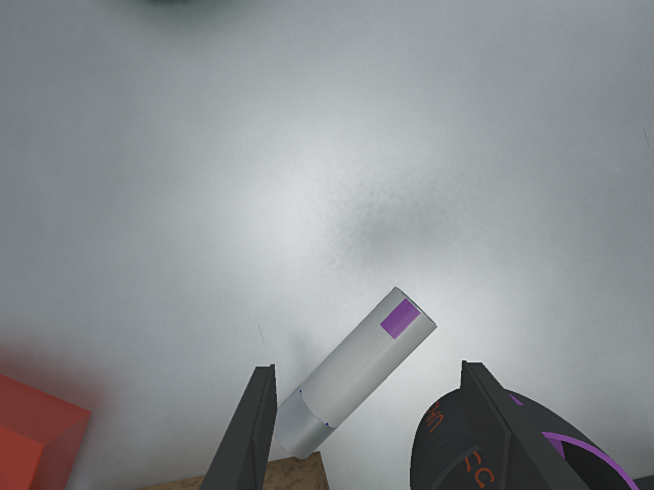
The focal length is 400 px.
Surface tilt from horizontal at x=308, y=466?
90°.

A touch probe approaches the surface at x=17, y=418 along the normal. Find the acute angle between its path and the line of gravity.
90°.

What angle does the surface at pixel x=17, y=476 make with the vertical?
90°.

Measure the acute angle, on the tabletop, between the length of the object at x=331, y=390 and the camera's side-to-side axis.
47°.

